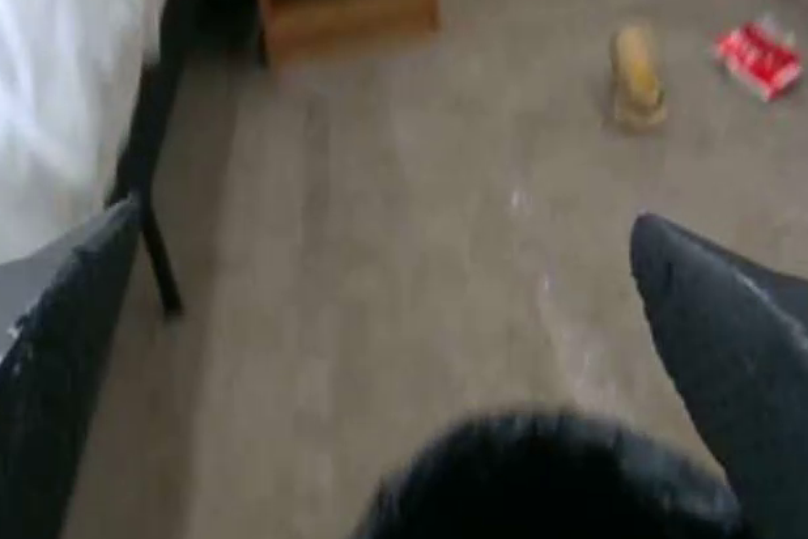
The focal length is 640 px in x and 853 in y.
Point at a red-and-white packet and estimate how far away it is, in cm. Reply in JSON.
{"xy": [757, 58], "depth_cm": 112.8}
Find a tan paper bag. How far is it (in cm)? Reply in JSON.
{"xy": [636, 79], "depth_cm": 107.8}
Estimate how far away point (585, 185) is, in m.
1.019
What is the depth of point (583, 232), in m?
0.946
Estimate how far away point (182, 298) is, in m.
1.002
